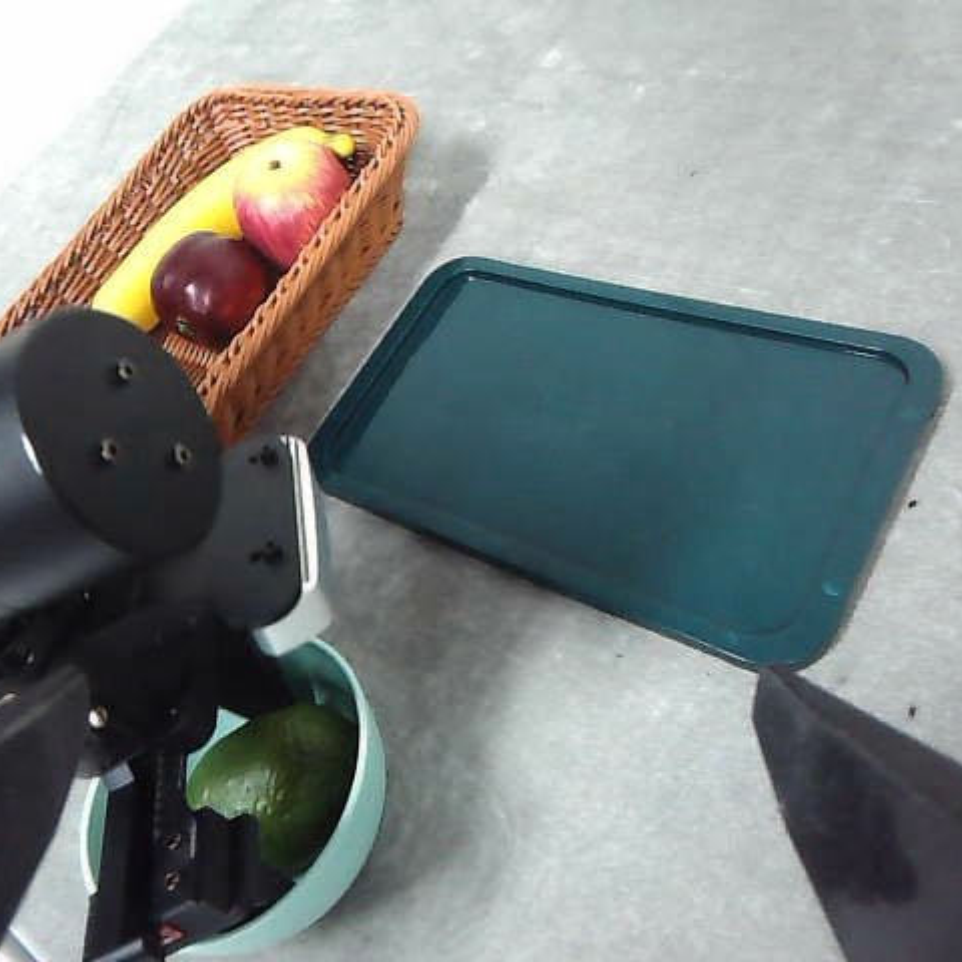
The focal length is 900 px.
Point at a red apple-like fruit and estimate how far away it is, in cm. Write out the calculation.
Position in the image: (291, 181)
Endpoints: (248, 239), (319, 144)
Size in the image = sqrt((319 - 248)^2 + (239 - 144)^2) = 119 px
Physical size: about 6.7 cm
Depth = focal length * physical size / size in the image = 900 * 6.7 / 119 = 50.7 cm
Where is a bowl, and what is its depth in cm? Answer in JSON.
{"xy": [317, 672], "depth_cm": 34.9}
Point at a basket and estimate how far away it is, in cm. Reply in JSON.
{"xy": [237, 379], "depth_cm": 44.8}
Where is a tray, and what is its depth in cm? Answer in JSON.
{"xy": [688, 465], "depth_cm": 39.5}
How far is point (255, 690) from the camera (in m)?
0.331
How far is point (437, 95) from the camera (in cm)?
62.6
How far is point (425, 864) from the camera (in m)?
0.345
